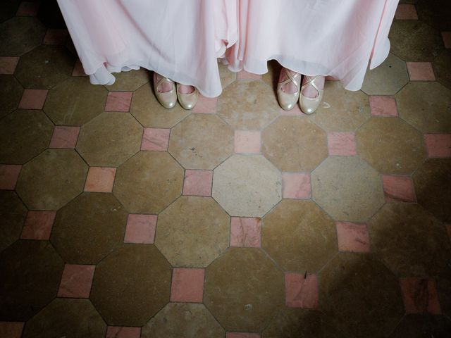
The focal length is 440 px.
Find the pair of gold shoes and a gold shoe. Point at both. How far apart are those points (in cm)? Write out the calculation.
Pair of gold shoes: at (298, 94), depth ≈ 157.3 cm
Gold shoe: at (288, 97), depth ≈ 157.0 cm
Offset in the image plane ≈ 3.7 cm
Depth offset = 157.3 − 157.0 = 0.3 cm
Straight-line distance = √(offset in the image plane² + depth offset²) = √(3.7² + 0.3²) = 3.7 cm
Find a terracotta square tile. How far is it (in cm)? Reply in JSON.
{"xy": [420, 296], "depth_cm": 130.7}
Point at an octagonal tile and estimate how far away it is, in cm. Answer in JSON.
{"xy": [243, 289], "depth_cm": 133.2}
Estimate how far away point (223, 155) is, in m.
1.524
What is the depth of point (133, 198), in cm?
146.8
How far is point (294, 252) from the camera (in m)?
1.376
